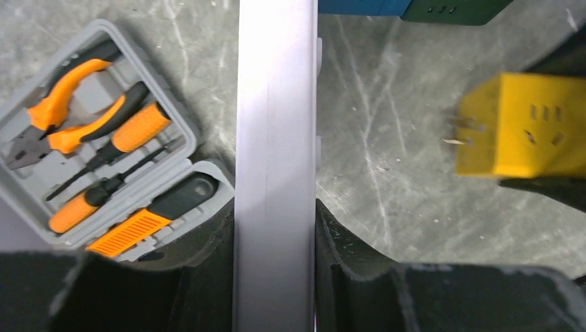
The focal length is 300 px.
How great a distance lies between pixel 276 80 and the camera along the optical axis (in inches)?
4.32

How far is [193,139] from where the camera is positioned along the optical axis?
0.241 metres

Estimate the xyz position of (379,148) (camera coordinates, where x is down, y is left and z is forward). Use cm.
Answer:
(-1.6, -7.4, 25.1)

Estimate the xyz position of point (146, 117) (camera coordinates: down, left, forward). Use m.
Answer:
(-0.040, 0.118, 0.240)

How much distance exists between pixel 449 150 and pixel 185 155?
0.717 ft

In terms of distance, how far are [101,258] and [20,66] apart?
327 millimetres

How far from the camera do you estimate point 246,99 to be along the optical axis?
10.9cm

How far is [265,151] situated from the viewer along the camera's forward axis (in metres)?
0.108

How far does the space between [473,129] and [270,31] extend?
0.162 meters

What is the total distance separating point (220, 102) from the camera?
253 millimetres

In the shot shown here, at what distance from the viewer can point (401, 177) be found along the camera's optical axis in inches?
10.14

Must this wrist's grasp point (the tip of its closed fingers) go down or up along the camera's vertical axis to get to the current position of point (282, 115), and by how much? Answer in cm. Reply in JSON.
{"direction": "up", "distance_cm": 3.7}

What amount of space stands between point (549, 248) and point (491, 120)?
172mm

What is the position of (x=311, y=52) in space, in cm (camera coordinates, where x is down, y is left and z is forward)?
(-4.3, -0.7, 11.1)

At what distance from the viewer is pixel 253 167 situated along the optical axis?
108mm

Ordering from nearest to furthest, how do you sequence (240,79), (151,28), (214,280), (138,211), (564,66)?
(214,280)
(240,79)
(564,66)
(151,28)
(138,211)

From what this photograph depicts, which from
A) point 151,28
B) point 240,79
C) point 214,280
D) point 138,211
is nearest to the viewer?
point 214,280

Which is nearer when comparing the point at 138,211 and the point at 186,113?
the point at 186,113

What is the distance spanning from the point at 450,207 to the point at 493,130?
10.6 centimetres

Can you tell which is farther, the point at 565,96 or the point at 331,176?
the point at 331,176

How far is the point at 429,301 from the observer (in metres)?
0.032

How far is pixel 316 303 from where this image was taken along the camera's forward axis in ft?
0.370

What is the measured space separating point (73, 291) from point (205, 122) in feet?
0.781

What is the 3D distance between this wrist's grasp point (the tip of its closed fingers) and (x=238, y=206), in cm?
4.4

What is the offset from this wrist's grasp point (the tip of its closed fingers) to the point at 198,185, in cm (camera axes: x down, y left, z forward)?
(-0.3, 7.4, 10.6)

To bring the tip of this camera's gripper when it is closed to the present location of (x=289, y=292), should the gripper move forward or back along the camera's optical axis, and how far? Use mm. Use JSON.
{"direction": "back", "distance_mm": 43}

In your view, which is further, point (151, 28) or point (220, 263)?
point (151, 28)
